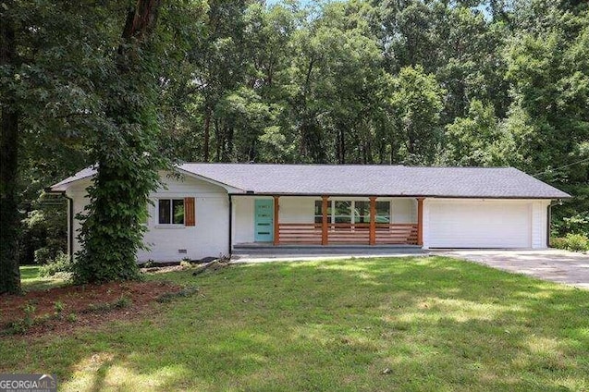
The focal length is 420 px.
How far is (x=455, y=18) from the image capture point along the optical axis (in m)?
32.3

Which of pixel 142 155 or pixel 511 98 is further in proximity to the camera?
pixel 511 98

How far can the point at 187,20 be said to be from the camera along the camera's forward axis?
9761 mm

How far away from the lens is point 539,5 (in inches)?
1037

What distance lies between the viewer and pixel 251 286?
866 cm

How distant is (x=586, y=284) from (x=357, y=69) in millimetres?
22837

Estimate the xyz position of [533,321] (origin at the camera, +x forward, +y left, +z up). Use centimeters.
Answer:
(568, -322, -169)

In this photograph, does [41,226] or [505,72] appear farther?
[505,72]

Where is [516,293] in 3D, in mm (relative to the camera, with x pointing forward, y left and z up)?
(7425, -3920, -1723)

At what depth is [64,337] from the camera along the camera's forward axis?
192 inches

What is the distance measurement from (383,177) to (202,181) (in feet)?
25.4

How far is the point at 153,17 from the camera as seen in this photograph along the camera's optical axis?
895 cm

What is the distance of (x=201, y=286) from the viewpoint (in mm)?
8932

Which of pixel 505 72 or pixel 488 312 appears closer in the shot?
pixel 488 312

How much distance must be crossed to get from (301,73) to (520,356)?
27.1m

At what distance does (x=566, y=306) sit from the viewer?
6441 mm

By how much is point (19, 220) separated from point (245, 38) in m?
22.0

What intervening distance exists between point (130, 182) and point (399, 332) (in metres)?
6.01

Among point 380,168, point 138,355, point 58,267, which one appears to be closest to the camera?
point 138,355

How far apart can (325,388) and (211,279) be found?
6.64 m

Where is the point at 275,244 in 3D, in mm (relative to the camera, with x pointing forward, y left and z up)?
(15774, 729, -1821)

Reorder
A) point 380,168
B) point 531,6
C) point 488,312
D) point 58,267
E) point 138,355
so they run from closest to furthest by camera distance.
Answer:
point 138,355 < point 488,312 < point 58,267 < point 380,168 < point 531,6

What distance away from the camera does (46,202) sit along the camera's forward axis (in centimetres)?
1981
